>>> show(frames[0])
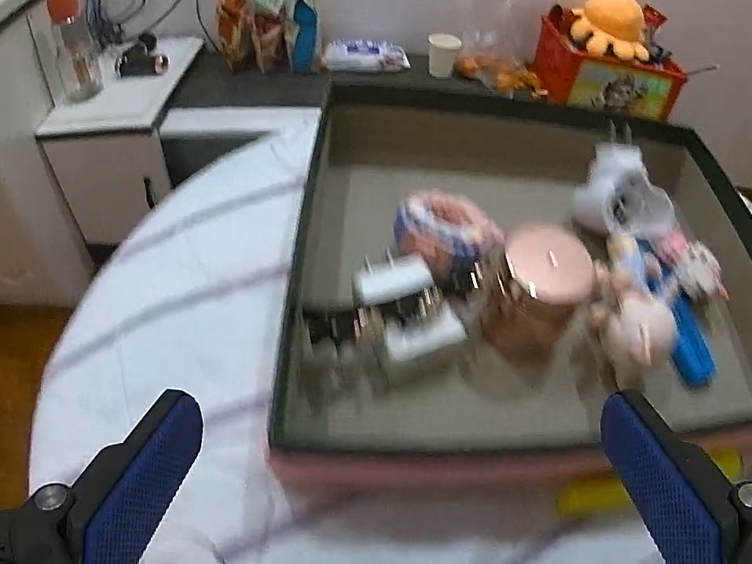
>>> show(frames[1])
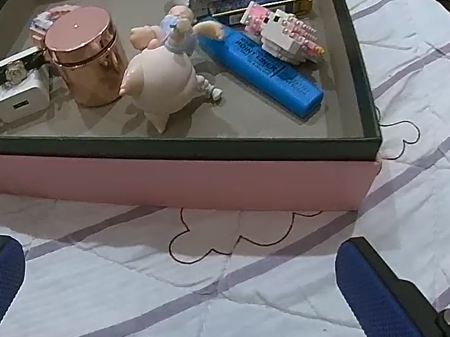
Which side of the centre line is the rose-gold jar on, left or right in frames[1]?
Left.
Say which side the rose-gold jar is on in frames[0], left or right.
Right.
